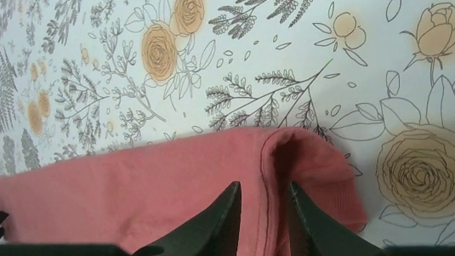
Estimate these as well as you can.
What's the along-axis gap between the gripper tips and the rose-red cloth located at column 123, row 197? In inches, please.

2.5 inches ahead.

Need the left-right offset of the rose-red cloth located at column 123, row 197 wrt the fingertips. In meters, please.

0.118 meters left or so.

